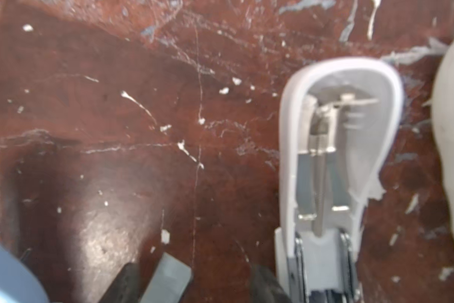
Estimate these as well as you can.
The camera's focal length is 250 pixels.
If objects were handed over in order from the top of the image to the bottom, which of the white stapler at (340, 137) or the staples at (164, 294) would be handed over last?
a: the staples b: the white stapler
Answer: a: the staples
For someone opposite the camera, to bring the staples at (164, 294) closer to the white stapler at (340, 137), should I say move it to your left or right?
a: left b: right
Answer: a: left
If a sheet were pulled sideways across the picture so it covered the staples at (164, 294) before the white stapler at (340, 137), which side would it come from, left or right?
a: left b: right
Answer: a: left
